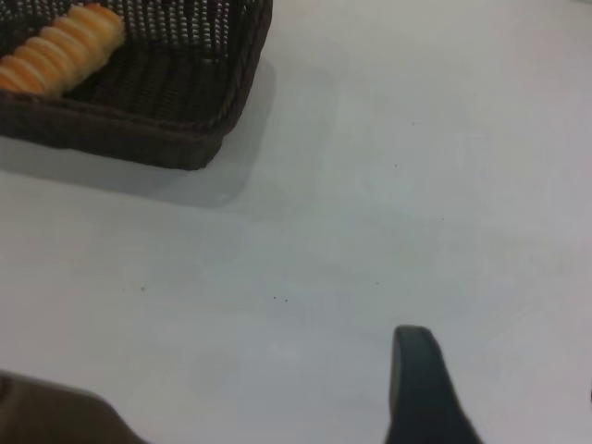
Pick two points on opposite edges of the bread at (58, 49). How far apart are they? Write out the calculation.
Actual size: about 5.8 cm
Edges: (42, 28), (80, 80)
Size in the image = sqrt((80 - 42)^2 + (80 - 28)^2) = 64 px
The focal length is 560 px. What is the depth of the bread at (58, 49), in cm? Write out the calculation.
Depth = focal length * actual size / size in the image = 560 * 5.8 / 64 = 50.8 cm
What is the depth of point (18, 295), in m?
0.455
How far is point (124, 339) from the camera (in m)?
0.440
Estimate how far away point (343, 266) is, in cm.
48.5
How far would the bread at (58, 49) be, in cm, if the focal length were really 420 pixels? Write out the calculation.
Depth = focal length * actual size / size in the image = 420 * 5.8 / 64 = 38.1 cm
